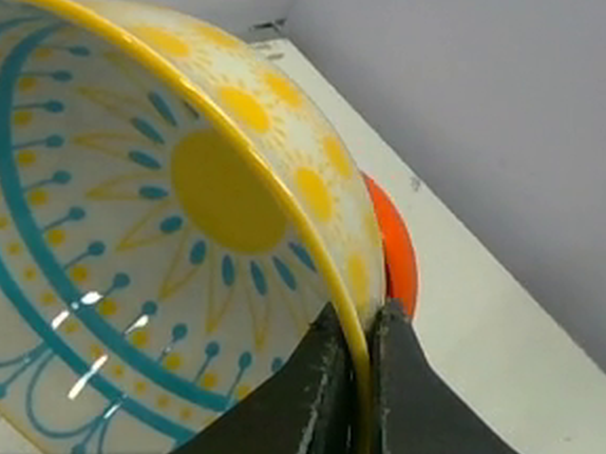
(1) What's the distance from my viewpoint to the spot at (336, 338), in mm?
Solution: 127 mm
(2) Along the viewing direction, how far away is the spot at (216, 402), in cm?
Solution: 10.2 cm
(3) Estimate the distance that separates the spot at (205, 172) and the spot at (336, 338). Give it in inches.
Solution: 2.8 in
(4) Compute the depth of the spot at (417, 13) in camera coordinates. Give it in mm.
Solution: 940 mm
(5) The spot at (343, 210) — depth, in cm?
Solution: 13.1 cm
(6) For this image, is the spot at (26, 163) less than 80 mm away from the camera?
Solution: no
